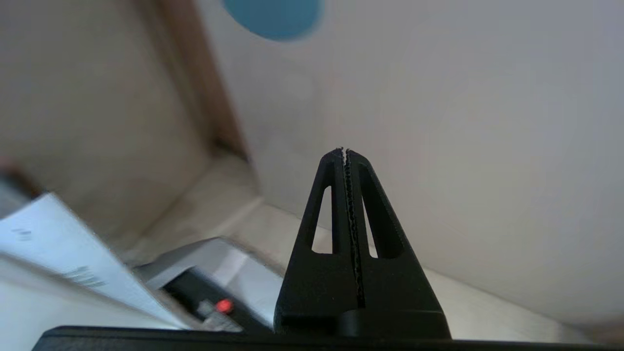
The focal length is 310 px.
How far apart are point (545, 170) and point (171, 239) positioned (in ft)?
3.38

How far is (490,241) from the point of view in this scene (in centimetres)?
63.4

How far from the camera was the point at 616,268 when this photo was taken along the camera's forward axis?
52.4 cm

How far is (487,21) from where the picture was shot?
1.068 feet

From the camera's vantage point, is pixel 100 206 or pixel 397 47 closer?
pixel 397 47

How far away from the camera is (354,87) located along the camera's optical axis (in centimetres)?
48.4

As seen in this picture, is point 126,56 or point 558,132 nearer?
point 558,132

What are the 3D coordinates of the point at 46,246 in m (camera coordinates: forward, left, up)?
(0.224, 0.192, -0.050)

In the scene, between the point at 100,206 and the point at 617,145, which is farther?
the point at 100,206

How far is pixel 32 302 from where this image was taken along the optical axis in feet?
0.69

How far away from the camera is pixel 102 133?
78.0 centimetres

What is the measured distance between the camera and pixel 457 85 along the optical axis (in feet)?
1.31

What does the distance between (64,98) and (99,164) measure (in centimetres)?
19.0

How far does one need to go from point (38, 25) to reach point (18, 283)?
2.053 ft

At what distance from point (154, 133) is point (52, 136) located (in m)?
0.26

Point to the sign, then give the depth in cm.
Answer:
(273,17), 45.8 cm

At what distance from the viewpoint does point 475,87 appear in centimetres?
38.8

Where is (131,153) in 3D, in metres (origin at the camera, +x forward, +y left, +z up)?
(0.876, 0.504, 0.067)
